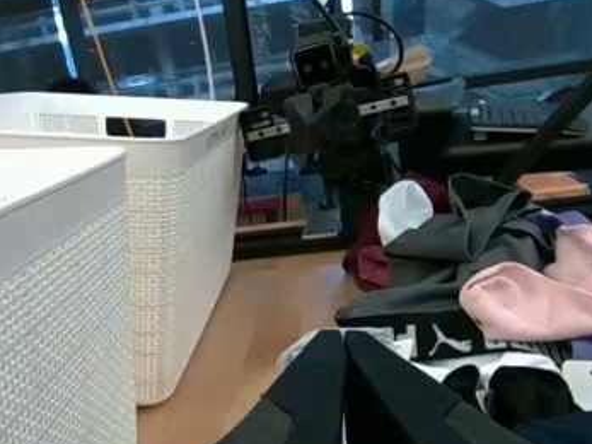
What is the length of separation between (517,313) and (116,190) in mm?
301

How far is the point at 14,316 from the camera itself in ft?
0.585

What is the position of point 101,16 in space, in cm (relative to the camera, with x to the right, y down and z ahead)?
(-112.0, -117.5, 320.7)

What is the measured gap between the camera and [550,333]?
391 mm

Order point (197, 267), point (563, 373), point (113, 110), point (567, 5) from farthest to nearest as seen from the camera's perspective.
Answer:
point (567, 5) → point (113, 110) → point (197, 267) → point (563, 373)

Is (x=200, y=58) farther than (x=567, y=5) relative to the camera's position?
Yes

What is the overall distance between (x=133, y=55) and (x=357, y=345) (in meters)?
3.434

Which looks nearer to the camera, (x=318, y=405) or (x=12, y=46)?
(x=318, y=405)

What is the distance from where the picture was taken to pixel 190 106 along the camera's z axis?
71.1cm

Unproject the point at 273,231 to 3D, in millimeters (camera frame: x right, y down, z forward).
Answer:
(-35, 15, 835)

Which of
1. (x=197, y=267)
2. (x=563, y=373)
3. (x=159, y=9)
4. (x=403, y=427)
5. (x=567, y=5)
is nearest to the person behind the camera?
(x=403, y=427)

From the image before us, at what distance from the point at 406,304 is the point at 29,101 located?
552mm

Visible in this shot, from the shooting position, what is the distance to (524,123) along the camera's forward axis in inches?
39.65

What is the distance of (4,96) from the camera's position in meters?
0.678

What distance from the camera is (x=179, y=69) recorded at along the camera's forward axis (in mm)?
3246

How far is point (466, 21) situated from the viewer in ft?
8.927

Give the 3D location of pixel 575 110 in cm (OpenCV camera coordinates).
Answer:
(34.2, -13.6, 69.8)

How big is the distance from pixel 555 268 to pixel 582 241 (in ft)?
0.101

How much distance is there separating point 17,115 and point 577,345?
0.669 metres

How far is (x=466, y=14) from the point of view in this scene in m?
2.712

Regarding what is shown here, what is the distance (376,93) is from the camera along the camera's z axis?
578 mm

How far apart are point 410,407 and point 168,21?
3.407 meters

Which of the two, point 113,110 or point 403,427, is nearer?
point 403,427
